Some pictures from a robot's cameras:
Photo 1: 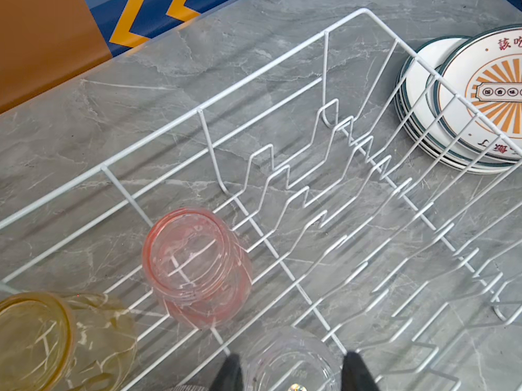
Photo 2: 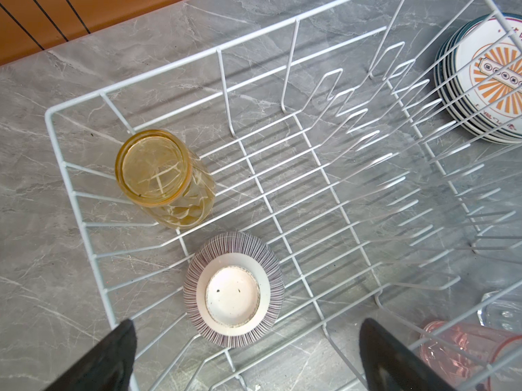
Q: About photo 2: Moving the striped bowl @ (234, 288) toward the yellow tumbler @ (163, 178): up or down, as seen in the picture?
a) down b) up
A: b
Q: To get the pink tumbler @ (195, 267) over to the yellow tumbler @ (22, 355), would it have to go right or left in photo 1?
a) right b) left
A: b
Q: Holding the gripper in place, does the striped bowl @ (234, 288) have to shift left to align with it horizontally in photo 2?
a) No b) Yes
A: a
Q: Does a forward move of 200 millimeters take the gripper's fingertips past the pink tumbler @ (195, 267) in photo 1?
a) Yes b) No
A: a
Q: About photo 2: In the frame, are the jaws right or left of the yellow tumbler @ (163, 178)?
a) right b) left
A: a
